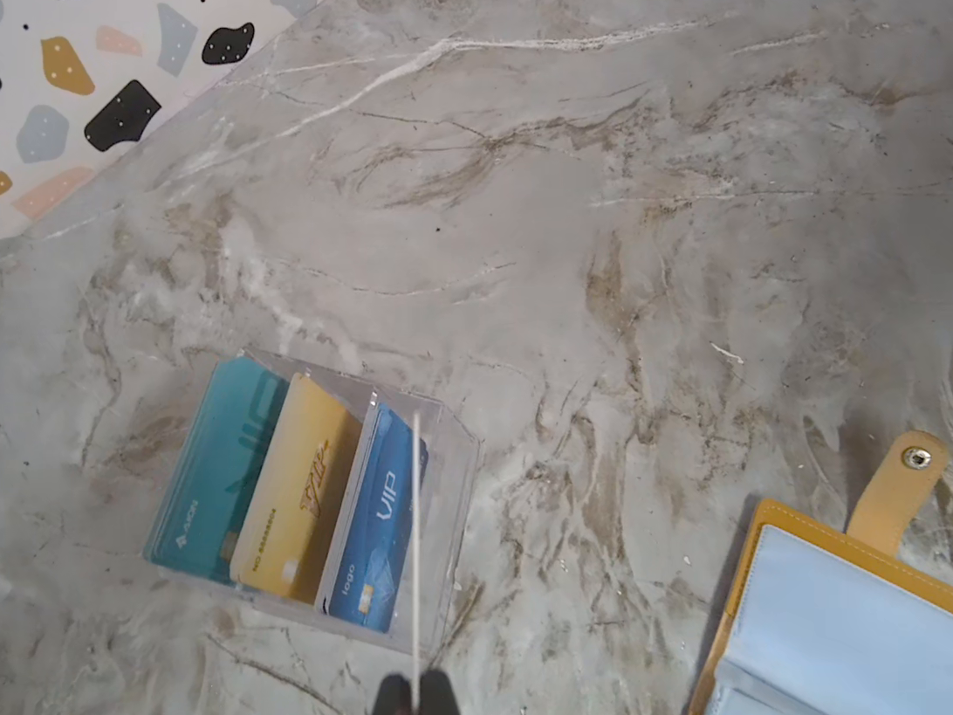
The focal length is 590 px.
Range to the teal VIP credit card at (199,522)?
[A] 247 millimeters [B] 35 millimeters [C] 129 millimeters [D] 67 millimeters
[A]

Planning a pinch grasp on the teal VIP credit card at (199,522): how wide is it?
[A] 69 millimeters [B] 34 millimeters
[B]

